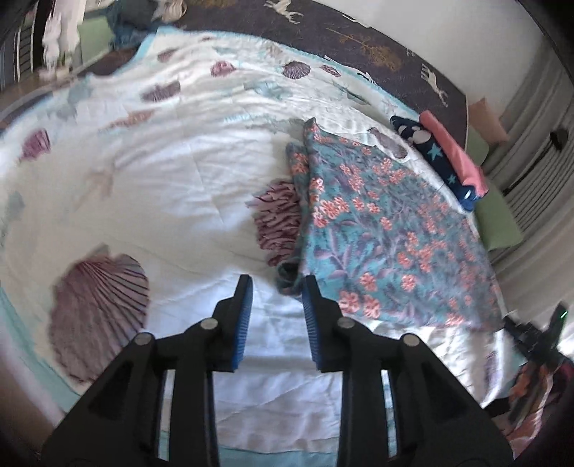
[INFO] the white shell-print quilt at [161, 172] camera range: 20.2 cm.
[INFO] the spot at pixel [125, 309] camera range: 10.9 cm.
[INFO] the spot at pixel [386, 157] camera range: 33.9 cm.
[INFO] the spot at pixel [230, 177] camera range: 20.5 cm.
[INFO] the spot at pixel [361, 328] camera range: 7.4 cm.
